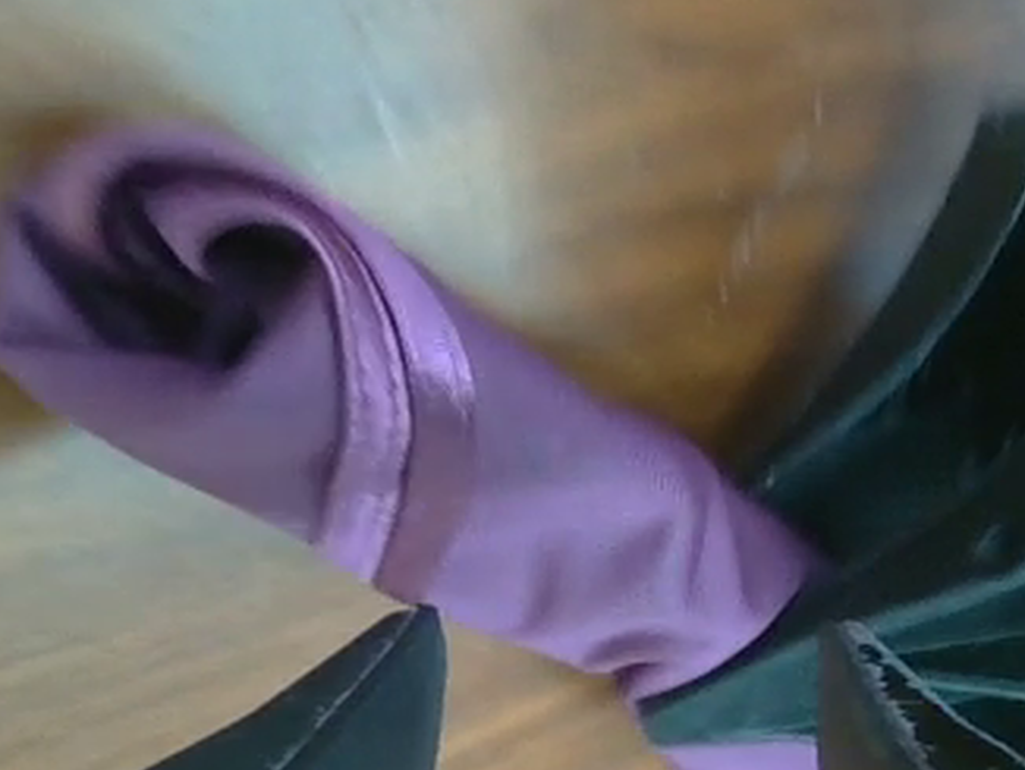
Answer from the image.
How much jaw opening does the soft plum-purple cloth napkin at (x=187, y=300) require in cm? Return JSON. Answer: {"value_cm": 3.9}
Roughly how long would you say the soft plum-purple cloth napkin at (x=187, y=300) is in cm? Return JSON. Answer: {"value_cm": 13.1}
